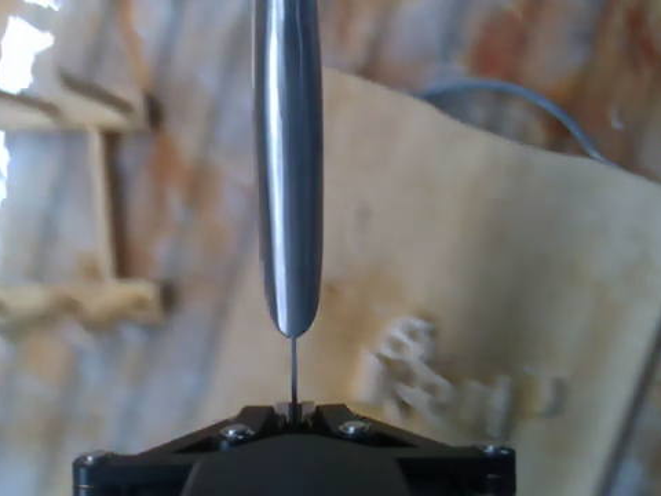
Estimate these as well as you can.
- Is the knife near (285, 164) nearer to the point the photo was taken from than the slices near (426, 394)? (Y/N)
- Y.
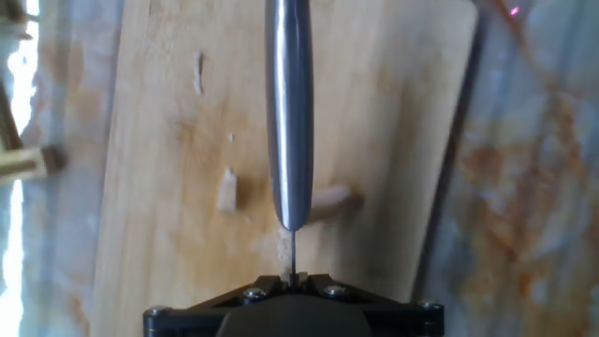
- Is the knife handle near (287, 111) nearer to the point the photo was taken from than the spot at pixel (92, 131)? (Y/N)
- Y.
